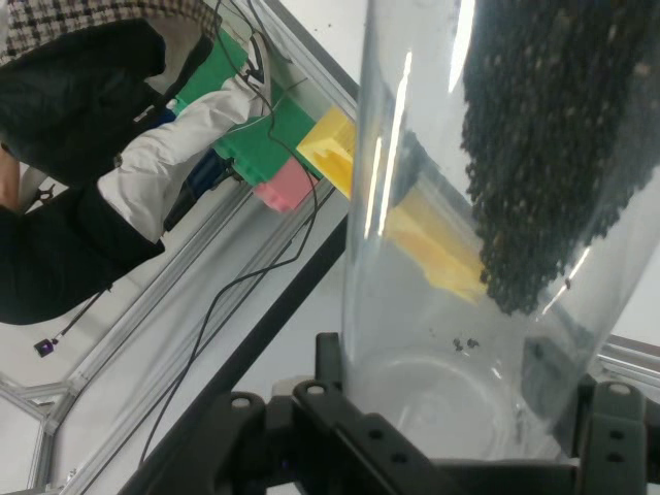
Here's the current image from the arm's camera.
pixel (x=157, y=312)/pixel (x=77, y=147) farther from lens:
Pixel (x=157, y=312).
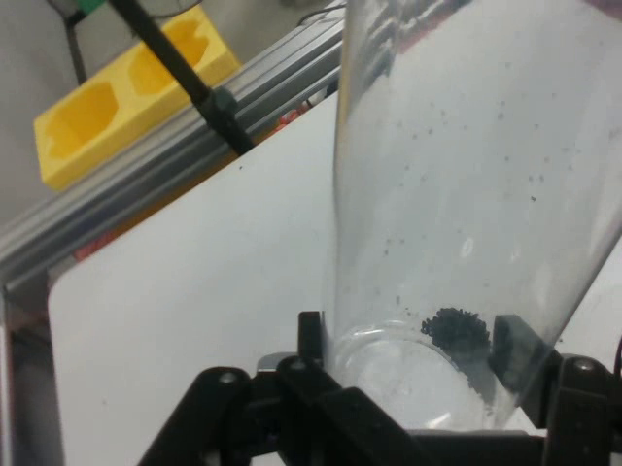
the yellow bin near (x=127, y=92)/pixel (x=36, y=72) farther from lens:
Pixel (x=36, y=72).
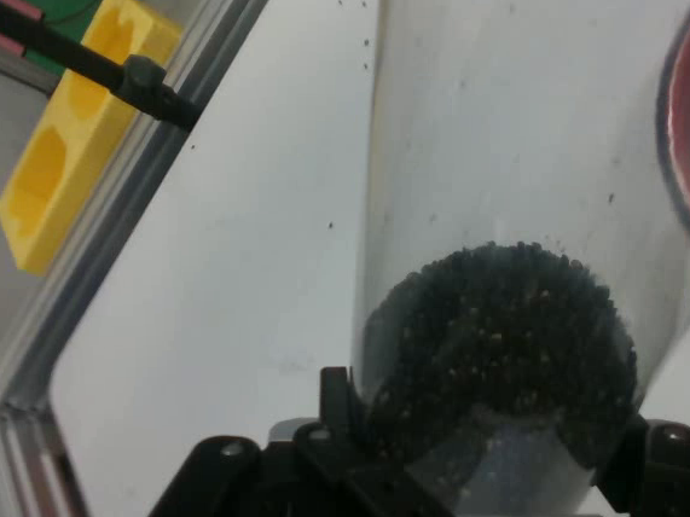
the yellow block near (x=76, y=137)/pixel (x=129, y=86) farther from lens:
The yellow block near (x=76, y=137).
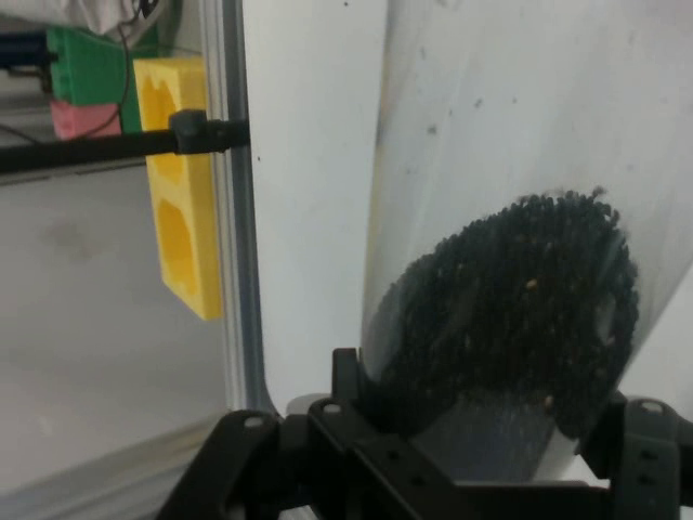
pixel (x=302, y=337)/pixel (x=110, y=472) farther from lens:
Pixel (x=110, y=472).
